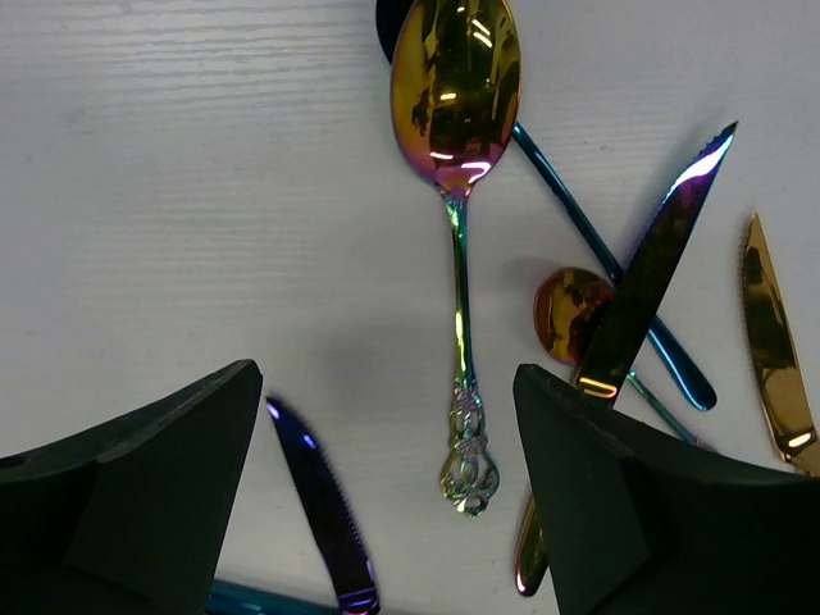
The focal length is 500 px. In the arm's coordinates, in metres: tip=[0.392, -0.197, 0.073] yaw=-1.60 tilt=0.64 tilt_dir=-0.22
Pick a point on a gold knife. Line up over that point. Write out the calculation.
Gold knife: at (775, 364)
Where the gripper would land: (374, 328)
Offset right in the image ≈ 0.170 m
Offset up in the image ≈ -0.020 m
Image right, in the arm's axes = (cos(yaw), sin(yaw)) = (cos(-1.60), sin(-1.60)) = (-0.029, -1.000)
Image up, in the arm's axes = (-sin(yaw), cos(yaw)) = (1.000, -0.029)
Move = offset right × image right + offset up × image up = 0.170 × (-0.029, -1.000) + (-0.020) × (1.000, -0.029) = (-0.025, -0.169) m
New position = tip + move = (0.392, -0.197) + (-0.025, -0.169) = (0.367, -0.366) m
Distance to move = √((-0.025)² + (-0.169)²) = 0.171 m
Lined up to begin with (within 0.02 m)? 0.171 ≥ 0.02, so no
